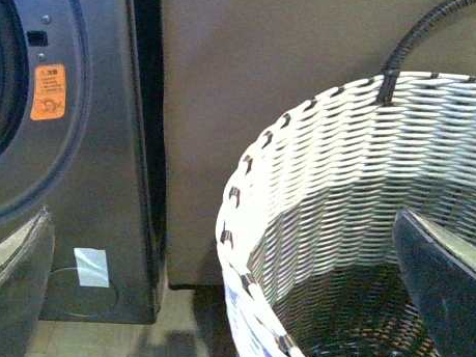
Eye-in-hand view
Input: left or right to line up w/ the dark handle located at (440, 18)? Answer in a sentence.
Output: To reach the dark handle located at (440, 18), the hand has to go right.
Input: What's the forward offset of the dark handle located at (440, 18) from the fingertips along the tool axis? Answer in a sentence.
Output: The dark handle located at (440, 18) lies ahead of the gripper tips, along the gripper axis, by 0.275 m.
